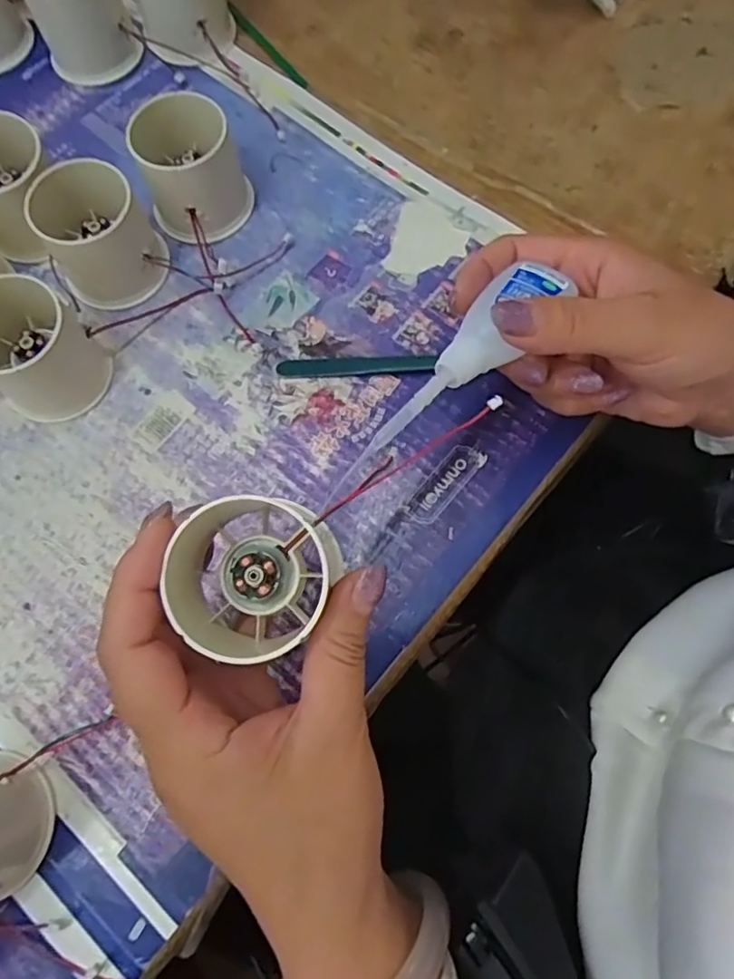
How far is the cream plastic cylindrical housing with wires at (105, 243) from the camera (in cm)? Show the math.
Edges: (52, 165), (138, 305)
True size ≈ 8.6 cm
Apparent size = √((138 - 52)² + (305 - 165)²) = 164 px
Focal length ≈ 600 px
Depth = focal length × true size / apparent size = 600 × 8.6 / 164 = 31.5 cm
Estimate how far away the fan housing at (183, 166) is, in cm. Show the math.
Edges: (161, 94), (219, 240)
True size ≈ 8.5 cm
Apparent size = √((219 - 161)² + (240 - 94)²) = 157 px
Depth = focal length × true size / apparent size = 600 × 8.5 / 157 = 32.5 cm
